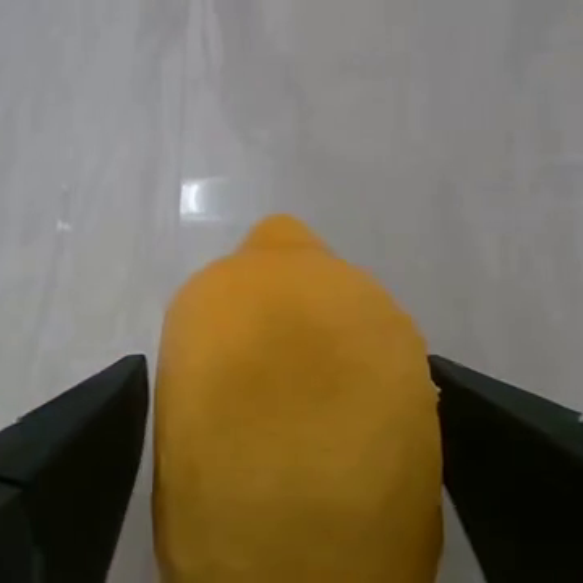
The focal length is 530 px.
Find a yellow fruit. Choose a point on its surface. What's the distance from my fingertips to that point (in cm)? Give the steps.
Where the fingertips would meet: pixel (283, 388), depth: about 11.0 cm
Yellow fruit: pixel (295, 428), depth: about 7.2 cm
Forward = object depth - fingertip depth = 7.2 - 11.0 = -3.8 cm
Right of the fingertips: about -0.2 cm
Down from the fingertips: about -0.1 cm
Total distance = sqrt(forward^2 + right^2 + down^2) = sqrt((-3.8)^2 + (-0.2)^2 + (-0.1)^2) = 3.8 cm
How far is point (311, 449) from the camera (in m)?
0.071
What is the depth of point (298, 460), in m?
0.070
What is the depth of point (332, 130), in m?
0.145
